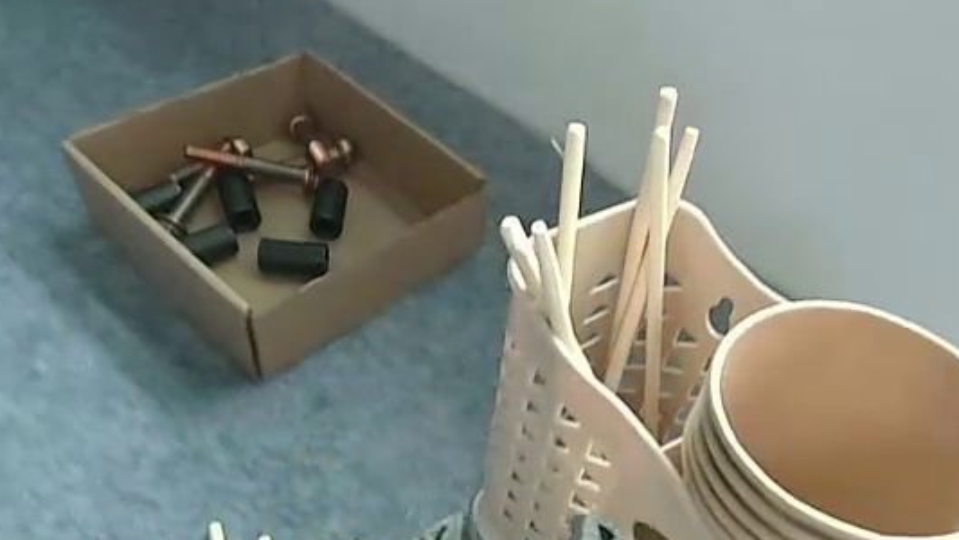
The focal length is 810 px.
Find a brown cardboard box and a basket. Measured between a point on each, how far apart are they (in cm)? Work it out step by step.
Brown cardboard box: pixel (283, 321), depth ≈ 36.9 cm
Basket: pixel (571, 452), depth ≈ 25.3 cm
Gap across the image ≈ 13.5 cm
Depth gap = 36.9 - 25.3 = 11.6 cm
Total distance = √(gap across the image² + depth gap²) = √(13.5² + 11.6²) = 17.8 cm
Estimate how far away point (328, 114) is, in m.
0.489
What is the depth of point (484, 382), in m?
0.410
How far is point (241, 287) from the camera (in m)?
0.419
